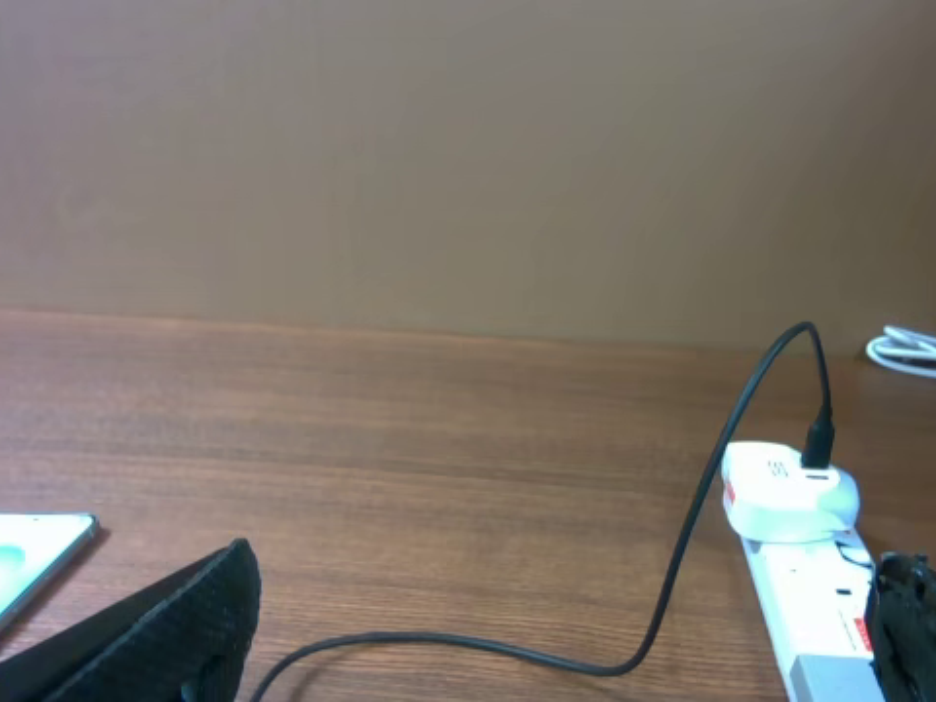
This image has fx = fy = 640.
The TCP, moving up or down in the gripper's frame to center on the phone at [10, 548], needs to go 16.4 centimetres down.
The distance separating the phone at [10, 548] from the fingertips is 38.6 centimetres.
